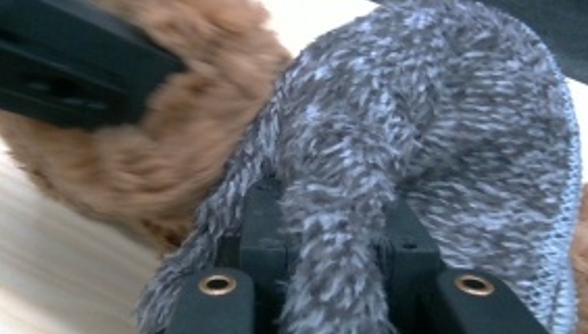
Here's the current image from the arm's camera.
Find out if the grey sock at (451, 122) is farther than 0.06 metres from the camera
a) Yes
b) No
a
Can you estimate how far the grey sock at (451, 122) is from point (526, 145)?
0.017 metres
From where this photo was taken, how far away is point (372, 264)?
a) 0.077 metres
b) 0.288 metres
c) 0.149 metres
a
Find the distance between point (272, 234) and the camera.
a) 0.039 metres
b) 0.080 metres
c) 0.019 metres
b
